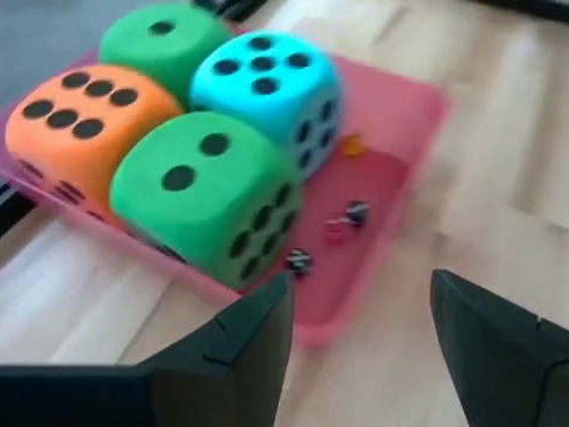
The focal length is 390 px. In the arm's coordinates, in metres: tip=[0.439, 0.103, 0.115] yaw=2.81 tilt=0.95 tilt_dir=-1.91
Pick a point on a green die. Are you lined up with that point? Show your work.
Green die: at (206, 187)
Where the gripper would land if it went straight down: (347, 382)
Gap right in the image ≈ -0.071 m
Gap up in the image ≈ 0.073 m
Image right, in the arm's axes = (cos(yaw), sin(yaw)) = (cos(2.81), sin(2.81)) = (-0.946, 0.326)
Image up, in the arm's axes = (-sin(yaw), cos(yaw)) = (-0.326, -0.946)
Move = gap right × image right + gap up × image up = -0.071 × (-0.946, 0.326) + 0.073 × (-0.326, -0.946) = (0.043, -0.092) m
New position = tip + move = (0.439, 0.103) + (0.043, -0.092) = (0.482, 0.011) m
Length of the move = √(0.043² + (-0.092)²) = 0.102 m
Lined up (within 0.02 m)? 0.102 ≥ 0.02, so no
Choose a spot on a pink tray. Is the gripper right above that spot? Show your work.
Pink tray: at (396, 107)
Where the gripper would land if it went straight down: (347, 382)
Gap right in the image ≈ 0.039 m
Gap up in the image ≈ 0.176 m
Image right, in the arm's axes = (cos(yaw), sin(yaw)) = (cos(2.81), sin(2.81)) = (-0.946, 0.326)
Image up, in the arm's axes = (-sin(yaw), cos(yaw)) = (-0.326, -0.946)
Move = gap right × image right + gap up × image up = 0.039 × (-0.946, 0.326) + 0.176 × (-0.326, -0.946) = (-0.094, -0.154) m
New position = tip + move = (0.439, 0.103) + (-0.094, -0.154) = (0.345, -0.051) m
Length of the move = √((-0.094)² + (-0.154)²) = 0.180 m
Lined up (within 0.02 m)? 0.180 ≥ 0.02, so no
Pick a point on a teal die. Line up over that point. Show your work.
Teal die: at (264, 81)
Where the gripper would land if it went straight down: (347, 382)
Gap right in the image ≈ -0.050 m
Gap up in the image ≈ 0.155 m
Image right, in the arm's axes = (cos(yaw), sin(yaw)) = (cos(2.81), sin(2.81)) = (-0.946, 0.326)
Image up, in the arm's axes = (-sin(yaw), cos(yaw)) = (-0.326, -0.946)
Move = gap right × image right + gap up × image up = -0.050 × (-0.946, 0.326) + 0.155 × (-0.326, -0.946) = (-0.003, -0.163) m
New position = tip + move = (0.439, 0.103) + (-0.003, -0.163) = (0.436, -0.060) m
Length of the move = √((-0.003)² + (-0.163)²) = 0.163 m
Lined up already (within 0.02 m)? 0.163 ≥ 0.02, so no
